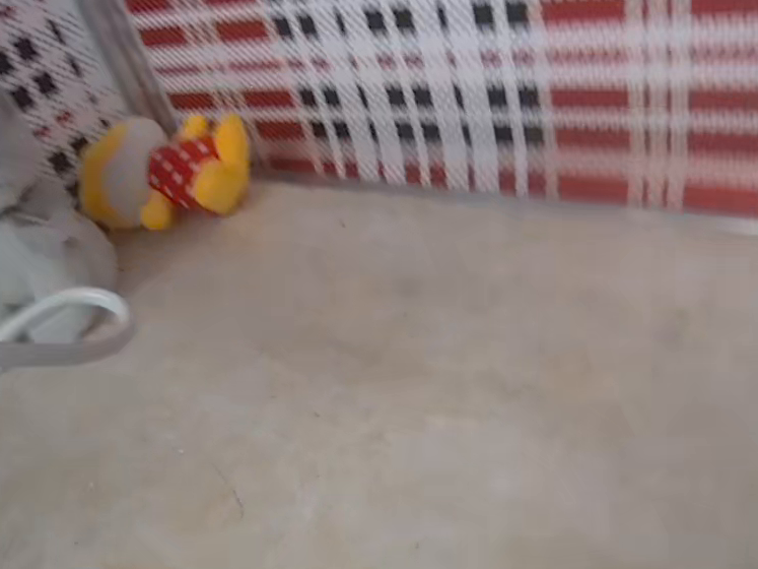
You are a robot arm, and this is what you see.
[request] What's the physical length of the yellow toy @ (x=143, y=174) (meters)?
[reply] 0.174m
